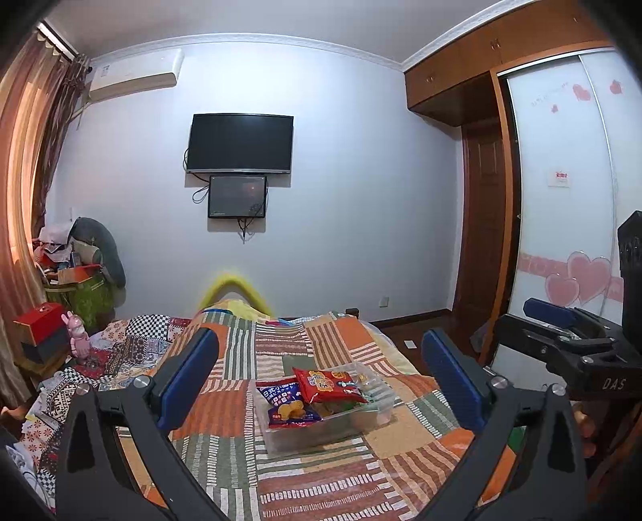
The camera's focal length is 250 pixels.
Between the surface at column 193, row 259 and the surface at column 344, row 84, the distance is 1.82 m.
The estimated depth of the surface at column 289, row 58 from the camera is 1.49 m.
distance from the surface at column 446, row 372 to the surface at column 289, row 58 is roughly 2.20 m
Given the surface at column 344, row 84 and the surface at column 446, row 372, the farther one from the lens is the surface at column 344, row 84.
The distance between the lens and the surface at column 193, row 259 is 1.58 m.
